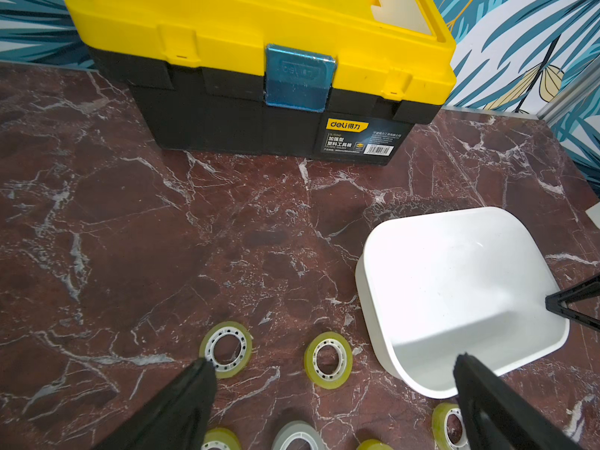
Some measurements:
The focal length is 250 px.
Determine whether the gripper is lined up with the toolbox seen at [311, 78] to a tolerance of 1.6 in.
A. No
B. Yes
A
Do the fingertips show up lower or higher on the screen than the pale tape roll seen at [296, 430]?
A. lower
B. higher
B
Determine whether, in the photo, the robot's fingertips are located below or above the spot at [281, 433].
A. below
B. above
B
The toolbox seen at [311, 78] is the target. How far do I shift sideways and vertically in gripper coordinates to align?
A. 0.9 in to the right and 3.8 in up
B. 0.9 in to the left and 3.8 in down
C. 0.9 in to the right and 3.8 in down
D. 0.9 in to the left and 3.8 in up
D
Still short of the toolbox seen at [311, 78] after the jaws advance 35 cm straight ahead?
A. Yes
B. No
B
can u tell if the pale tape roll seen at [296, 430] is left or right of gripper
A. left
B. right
A
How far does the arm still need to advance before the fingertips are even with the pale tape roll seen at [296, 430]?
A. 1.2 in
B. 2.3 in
B
